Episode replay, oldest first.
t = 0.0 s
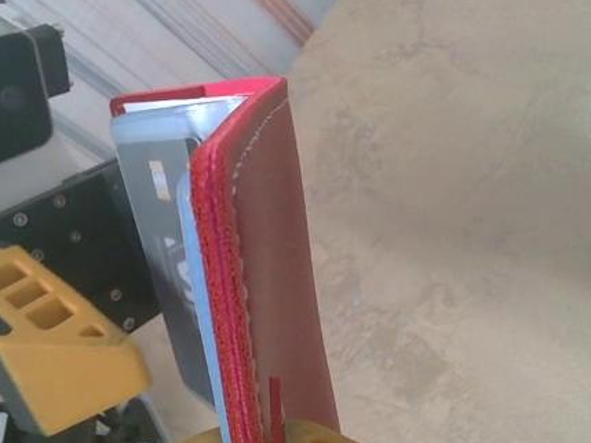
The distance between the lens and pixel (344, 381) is 407mm.
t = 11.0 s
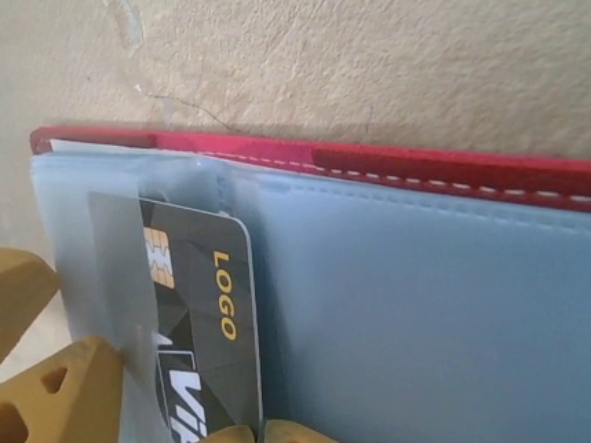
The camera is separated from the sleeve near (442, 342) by 70mm.
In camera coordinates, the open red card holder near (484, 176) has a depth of 63mm.
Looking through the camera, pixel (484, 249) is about 63mm away.
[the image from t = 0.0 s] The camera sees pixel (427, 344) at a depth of 376mm.
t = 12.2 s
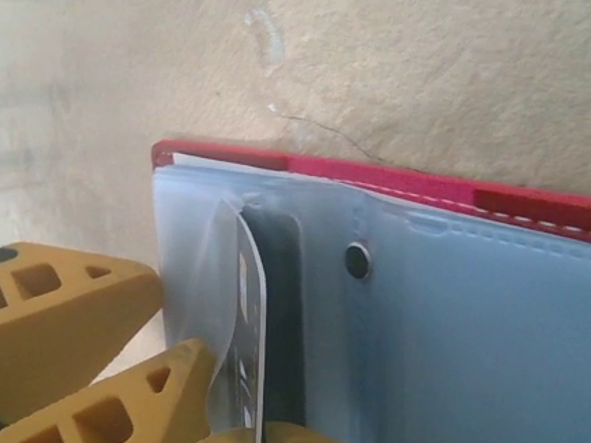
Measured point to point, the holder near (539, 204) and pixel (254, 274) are 54mm apart.
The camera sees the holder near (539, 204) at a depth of 69mm.
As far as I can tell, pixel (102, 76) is 181mm from the camera.
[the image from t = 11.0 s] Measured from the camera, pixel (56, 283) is 142mm away.
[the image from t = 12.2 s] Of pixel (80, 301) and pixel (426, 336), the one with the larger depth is pixel (80, 301).
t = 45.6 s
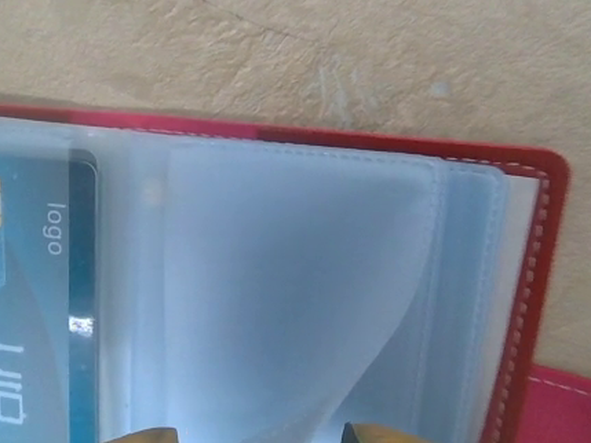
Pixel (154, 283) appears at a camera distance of 115mm.
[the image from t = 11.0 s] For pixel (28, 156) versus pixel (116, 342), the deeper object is pixel (28, 156).
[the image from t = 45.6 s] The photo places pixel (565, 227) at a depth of 105mm.
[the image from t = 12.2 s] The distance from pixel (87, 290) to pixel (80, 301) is 3mm.
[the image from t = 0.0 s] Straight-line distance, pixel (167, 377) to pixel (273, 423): 524mm.
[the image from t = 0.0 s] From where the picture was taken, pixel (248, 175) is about 77mm away.
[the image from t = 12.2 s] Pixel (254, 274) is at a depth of 105mm.
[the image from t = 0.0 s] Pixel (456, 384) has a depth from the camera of 348mm.
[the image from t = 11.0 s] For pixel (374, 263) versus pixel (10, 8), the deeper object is pixel (10, 8).
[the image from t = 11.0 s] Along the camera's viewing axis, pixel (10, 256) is 131mm out.
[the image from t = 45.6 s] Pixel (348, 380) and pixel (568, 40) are 76mm apart.
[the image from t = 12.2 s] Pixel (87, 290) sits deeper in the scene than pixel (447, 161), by 48mm.
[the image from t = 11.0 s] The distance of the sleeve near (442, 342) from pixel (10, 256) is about 109mm.
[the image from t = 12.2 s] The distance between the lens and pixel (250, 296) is 110mm.
